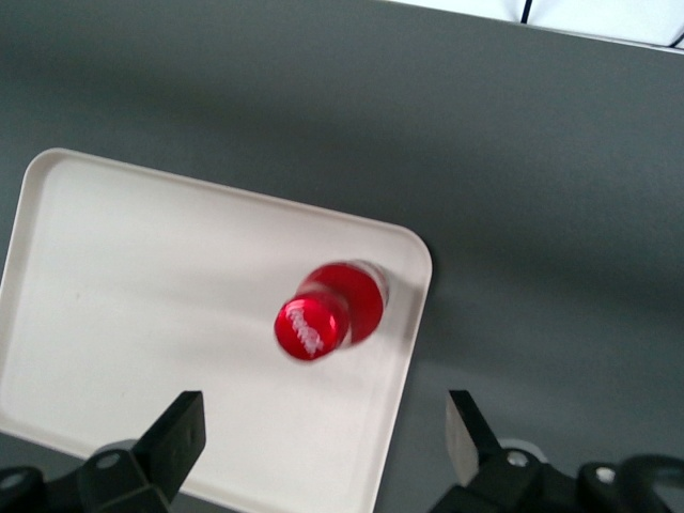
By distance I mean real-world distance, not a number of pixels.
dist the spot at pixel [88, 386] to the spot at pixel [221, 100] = 29.2 centimeters
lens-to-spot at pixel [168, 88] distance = 37.3 centimeters
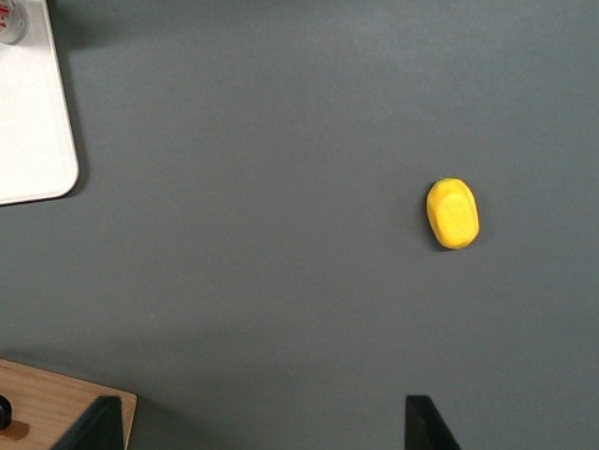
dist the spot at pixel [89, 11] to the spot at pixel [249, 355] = 45.3 centimeters
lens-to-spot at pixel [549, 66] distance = 55.4 centimeters
